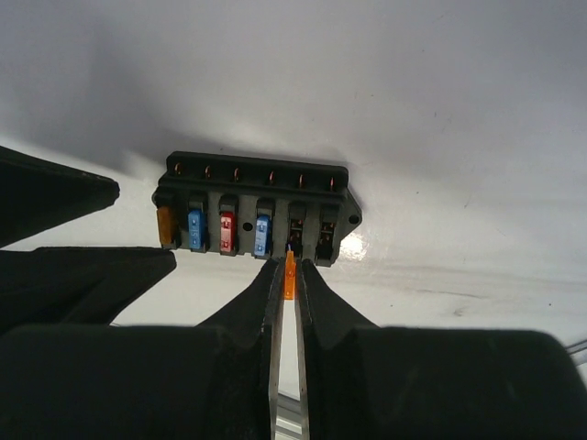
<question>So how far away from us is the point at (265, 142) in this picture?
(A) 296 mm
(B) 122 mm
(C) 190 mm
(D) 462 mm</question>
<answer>(C)</answer>
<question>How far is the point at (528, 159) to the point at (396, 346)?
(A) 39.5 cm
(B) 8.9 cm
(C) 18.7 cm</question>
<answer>(C)</answer>
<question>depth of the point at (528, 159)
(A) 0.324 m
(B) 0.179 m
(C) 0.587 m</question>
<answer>(B)</answer>
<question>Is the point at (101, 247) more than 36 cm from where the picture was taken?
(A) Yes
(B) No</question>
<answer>(B)</answer>
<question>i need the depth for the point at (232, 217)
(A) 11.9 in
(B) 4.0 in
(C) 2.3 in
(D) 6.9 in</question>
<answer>(D)</answer>
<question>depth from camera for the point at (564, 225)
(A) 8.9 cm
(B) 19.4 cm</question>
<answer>(B)</answer>
